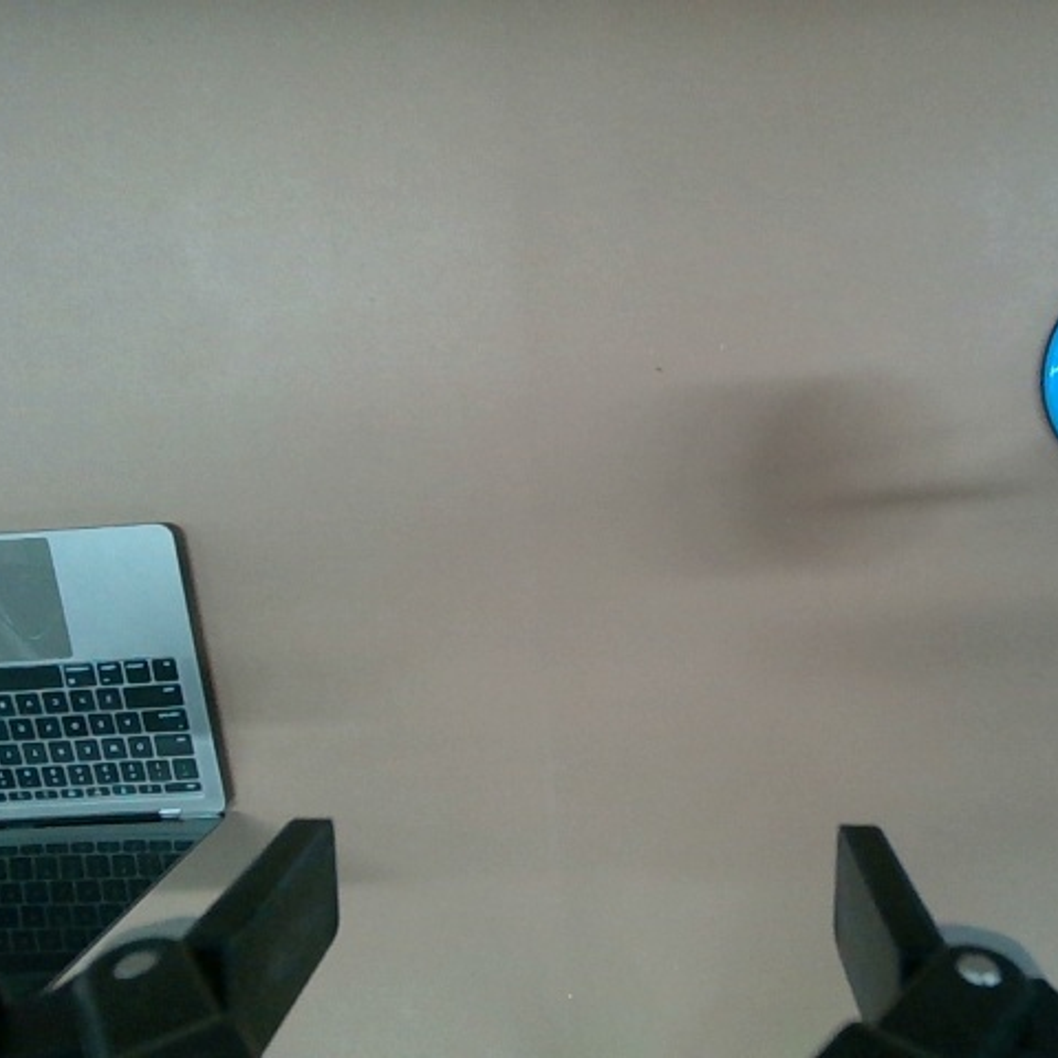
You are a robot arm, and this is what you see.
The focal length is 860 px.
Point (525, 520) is 0.0 cm above the table.
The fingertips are 40.4 cm off the table.
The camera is 55.2 cm above the table.
